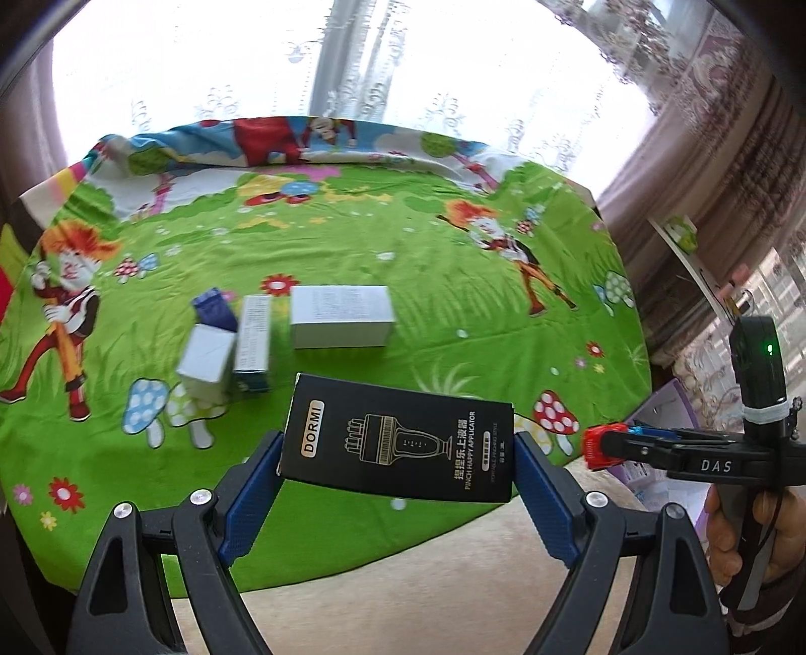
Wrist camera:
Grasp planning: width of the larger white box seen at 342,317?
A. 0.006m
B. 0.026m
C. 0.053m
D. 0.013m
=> C. 0.053m
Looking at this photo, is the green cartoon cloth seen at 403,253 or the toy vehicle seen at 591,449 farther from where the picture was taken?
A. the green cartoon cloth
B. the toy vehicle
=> A. the green cartoon cloth
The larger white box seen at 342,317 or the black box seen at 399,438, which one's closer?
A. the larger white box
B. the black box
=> B. the black box
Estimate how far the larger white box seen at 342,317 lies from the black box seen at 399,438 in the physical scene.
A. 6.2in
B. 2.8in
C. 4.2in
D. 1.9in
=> A. 6.2in
